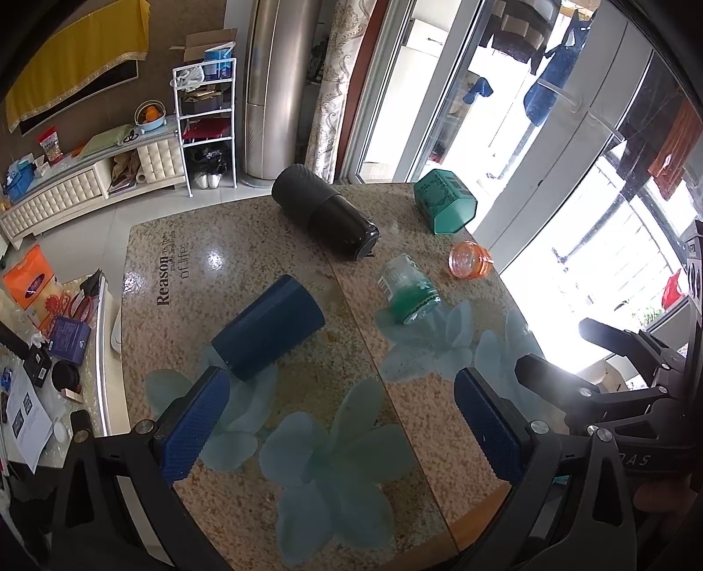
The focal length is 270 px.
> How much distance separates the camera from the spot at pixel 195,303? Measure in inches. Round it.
13
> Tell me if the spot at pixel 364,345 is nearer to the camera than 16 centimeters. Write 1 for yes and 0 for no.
0
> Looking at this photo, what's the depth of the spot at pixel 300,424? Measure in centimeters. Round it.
27
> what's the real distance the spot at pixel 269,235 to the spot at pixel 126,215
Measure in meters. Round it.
1.55
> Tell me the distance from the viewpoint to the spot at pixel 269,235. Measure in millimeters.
404
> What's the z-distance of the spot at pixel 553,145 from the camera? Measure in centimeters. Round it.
48
